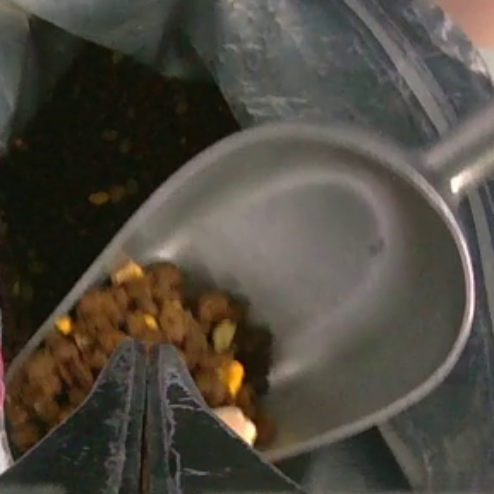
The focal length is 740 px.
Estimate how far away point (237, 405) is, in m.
0.199
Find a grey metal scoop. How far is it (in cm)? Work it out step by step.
Location: (301, 220)
Edges: (320, 126), (422, 397)
Size in the image = √((422 − 320)² + (397 − 126)²) = 290 px
Physical size ≈ 7.0 cm
Distance = focal length × physical size / size in the image = 740 × 7.0 / 290 = 17.9 cm
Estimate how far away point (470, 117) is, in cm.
16.3
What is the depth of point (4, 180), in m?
0.373
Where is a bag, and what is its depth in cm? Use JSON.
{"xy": [246, 2], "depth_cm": 22.5}
